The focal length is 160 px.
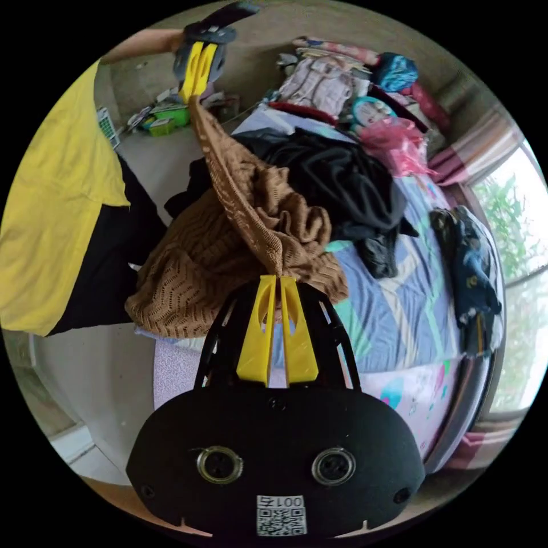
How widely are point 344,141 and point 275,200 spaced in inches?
13.07

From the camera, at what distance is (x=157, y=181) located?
1054 mm

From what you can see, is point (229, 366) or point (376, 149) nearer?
point (229, 366)

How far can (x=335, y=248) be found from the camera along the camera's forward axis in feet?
1.192

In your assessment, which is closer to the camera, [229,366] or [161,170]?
[229,366]

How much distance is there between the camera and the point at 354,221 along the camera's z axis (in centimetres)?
31.8

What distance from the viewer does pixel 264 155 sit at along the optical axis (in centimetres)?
31.8

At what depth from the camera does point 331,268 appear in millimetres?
281

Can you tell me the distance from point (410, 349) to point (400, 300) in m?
0.163

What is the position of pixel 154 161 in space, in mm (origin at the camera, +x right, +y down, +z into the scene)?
(-1234, -1204, 1093)

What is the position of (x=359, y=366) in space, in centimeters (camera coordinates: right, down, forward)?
(20.2, 21.0, 32.0)

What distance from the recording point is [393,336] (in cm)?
35.0

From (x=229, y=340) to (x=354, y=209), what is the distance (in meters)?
0.349

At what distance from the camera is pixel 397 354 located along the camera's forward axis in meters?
0.343

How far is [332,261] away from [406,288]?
1.064 feet

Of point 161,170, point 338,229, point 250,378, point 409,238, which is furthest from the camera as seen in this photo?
point 161,170

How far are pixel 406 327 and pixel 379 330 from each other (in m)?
0.129

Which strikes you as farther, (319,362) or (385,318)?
(385,318)

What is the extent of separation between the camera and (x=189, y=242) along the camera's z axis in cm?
27.1

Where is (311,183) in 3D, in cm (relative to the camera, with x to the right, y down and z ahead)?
(7.7, -20.4, 30.1)

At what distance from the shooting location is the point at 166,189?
3.466 feet

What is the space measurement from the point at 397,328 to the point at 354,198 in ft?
1.185

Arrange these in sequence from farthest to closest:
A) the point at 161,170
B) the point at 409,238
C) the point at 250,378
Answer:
1. the point at 161,170
2. the point at 409,238
3. the point at 250,378
